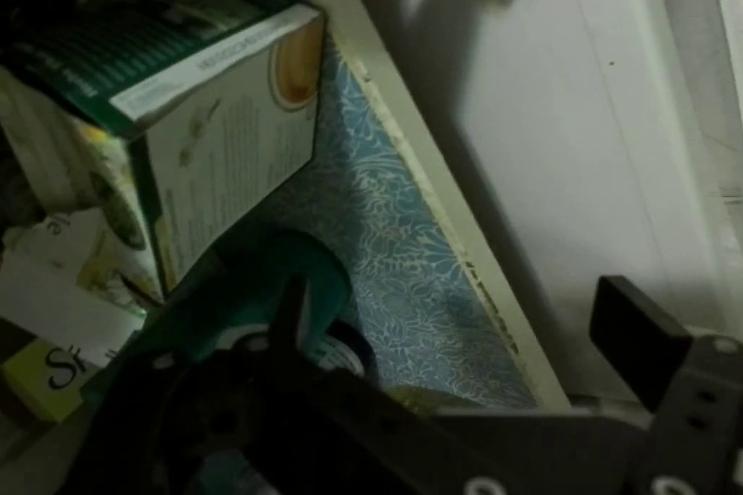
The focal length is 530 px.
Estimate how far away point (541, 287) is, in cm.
37.7
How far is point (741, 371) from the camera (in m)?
0.107
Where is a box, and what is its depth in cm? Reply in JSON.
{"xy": [178, 82], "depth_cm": 16.7}
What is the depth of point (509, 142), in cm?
31.9
